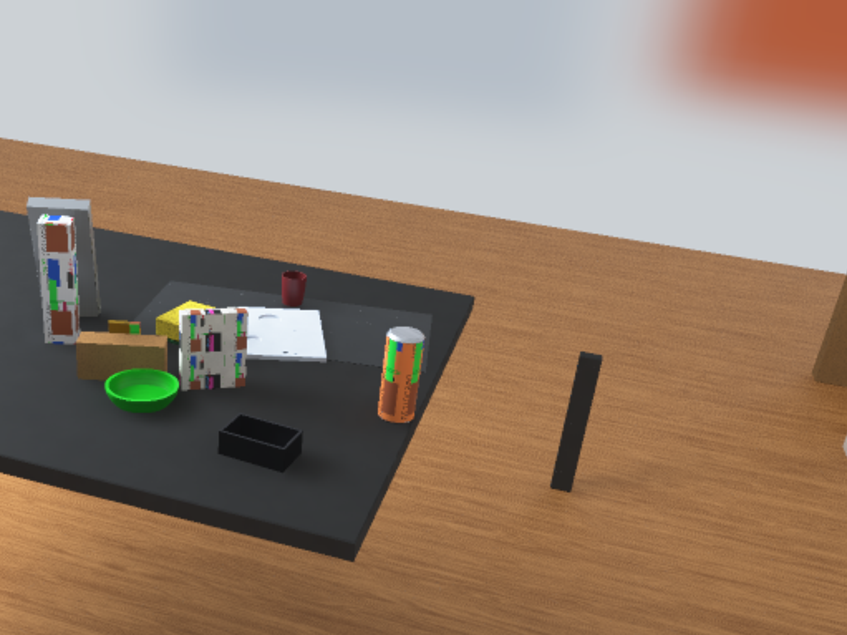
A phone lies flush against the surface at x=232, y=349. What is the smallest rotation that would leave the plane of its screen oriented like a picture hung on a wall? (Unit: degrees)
About 0°
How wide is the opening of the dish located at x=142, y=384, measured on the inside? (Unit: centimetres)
About 9.4 centimetres
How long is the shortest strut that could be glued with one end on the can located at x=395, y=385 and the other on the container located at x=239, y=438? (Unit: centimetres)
About 15.4 centimetres
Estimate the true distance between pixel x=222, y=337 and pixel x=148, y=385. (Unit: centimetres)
About 13.3 centimetres
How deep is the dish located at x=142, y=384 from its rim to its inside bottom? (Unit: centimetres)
About 2.0 centimetres
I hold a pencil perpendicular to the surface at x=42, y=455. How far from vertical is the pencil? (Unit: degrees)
About 1°
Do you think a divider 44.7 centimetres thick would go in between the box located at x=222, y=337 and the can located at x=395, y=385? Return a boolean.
False
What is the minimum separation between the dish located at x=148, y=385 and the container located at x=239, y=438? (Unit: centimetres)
About 11.5 centimetres
